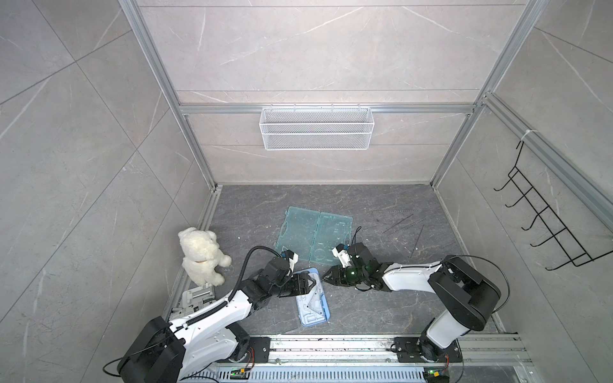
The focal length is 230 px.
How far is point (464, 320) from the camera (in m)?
0.474
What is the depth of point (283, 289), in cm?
70.2
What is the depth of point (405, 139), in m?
1.068
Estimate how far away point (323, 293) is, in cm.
85.7
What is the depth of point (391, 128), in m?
1.025
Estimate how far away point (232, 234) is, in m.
1.041
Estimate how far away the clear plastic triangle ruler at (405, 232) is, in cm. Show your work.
Actual size ~ 12.6 cm
Opposite edges: (391, 227), (419, 237)
Apparent size = sqrt((419 - 391)**2 + (237 - 227)**2) = 30 px
Depth = focal length * actual size / apparent size = 230 * 12.6 / 30 = 96.6 cm
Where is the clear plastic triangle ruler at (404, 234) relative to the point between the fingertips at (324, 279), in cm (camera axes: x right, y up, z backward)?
36.9, 14.4, -16.8
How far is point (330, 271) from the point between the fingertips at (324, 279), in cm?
6.5
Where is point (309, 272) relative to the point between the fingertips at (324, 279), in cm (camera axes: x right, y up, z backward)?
-5.8, 1.4, -3.7
